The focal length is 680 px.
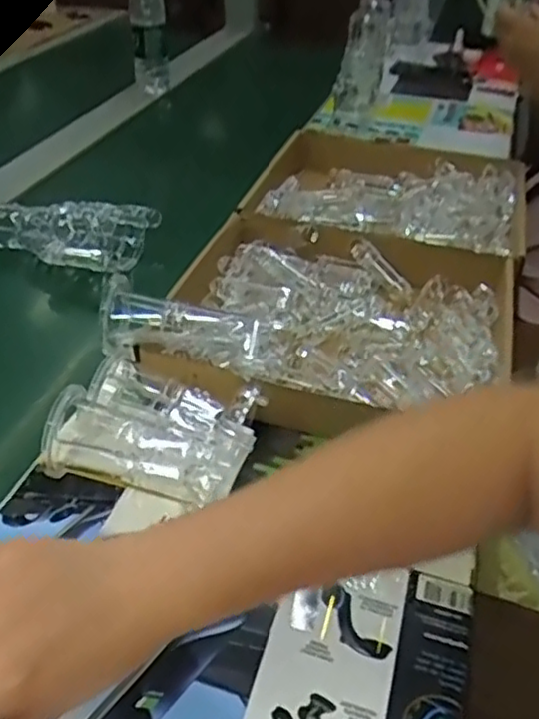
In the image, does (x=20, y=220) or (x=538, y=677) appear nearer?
(x=538, y=677)

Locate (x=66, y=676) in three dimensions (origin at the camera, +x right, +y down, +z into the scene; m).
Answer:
(-0.092, 0.143, 0.307)

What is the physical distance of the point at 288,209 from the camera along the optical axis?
32.16 inches

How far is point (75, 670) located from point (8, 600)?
0.04m

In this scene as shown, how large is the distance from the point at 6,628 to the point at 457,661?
27.0 centimetres

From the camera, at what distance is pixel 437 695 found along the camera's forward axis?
0.41m

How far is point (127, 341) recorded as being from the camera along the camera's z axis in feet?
1.89

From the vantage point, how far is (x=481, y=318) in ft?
2.17

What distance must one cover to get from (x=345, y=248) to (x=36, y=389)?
1.247 feet

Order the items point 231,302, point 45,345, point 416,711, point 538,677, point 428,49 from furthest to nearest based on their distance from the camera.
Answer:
point 428,49, point 45,345, point 231,302, point 538,677, point 416,711

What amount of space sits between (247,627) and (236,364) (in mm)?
195

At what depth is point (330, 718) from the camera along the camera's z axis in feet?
1.29

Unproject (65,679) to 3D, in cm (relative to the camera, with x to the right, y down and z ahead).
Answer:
(-9.2, 14.4, 30.7)

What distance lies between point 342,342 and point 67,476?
0.910ft

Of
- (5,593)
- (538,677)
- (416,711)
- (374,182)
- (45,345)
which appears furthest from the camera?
(374,182)

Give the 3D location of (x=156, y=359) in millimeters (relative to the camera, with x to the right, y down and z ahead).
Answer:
(-96, 0, 574)

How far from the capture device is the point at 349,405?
533mm

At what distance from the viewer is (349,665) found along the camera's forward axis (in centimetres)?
41.9

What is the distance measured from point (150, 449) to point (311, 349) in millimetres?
211

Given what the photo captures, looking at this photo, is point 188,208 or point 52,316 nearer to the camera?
point 52,316

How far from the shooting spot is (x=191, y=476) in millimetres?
486

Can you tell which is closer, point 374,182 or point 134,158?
point 374,182

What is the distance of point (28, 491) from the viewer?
51.2 cm
